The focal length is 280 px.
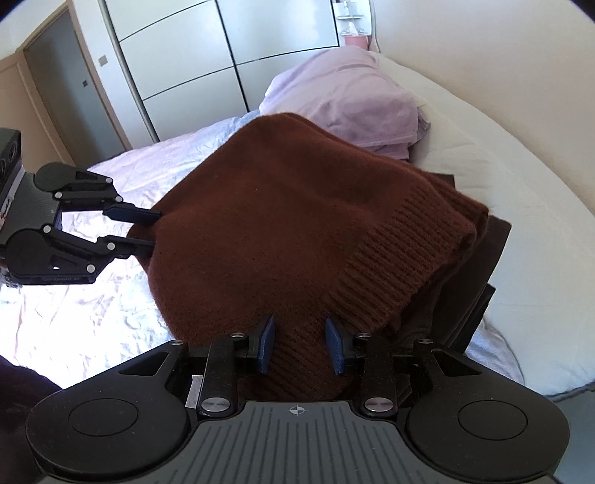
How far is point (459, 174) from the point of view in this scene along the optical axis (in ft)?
1.507

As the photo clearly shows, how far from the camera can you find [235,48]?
5.470 feet

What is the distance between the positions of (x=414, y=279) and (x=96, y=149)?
12.404 feet

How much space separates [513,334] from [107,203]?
548 millimetres

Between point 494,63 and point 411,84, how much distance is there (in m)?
0.301

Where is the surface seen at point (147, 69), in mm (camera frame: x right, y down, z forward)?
(-1299, -1607, 1697)

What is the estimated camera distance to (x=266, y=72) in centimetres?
183.7

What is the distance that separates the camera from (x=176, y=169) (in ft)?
3.778

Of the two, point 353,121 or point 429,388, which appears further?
point 353,121

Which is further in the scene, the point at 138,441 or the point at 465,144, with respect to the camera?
the point at 465,144

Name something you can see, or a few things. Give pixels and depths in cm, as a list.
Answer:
- ribbed hem (391,268): 15.9 cm
- pale lilac crumpled sheet (74,298): 71.6 cm

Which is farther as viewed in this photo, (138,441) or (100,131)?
(100,131)

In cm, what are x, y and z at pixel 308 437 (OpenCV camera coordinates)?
(0.2, 3.7, 4.8)

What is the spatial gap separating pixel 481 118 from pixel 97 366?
1176mm

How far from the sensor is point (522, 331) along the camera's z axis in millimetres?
299

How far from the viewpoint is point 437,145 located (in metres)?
0.530

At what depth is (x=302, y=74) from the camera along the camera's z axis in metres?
0.813

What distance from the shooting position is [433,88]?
662 mm
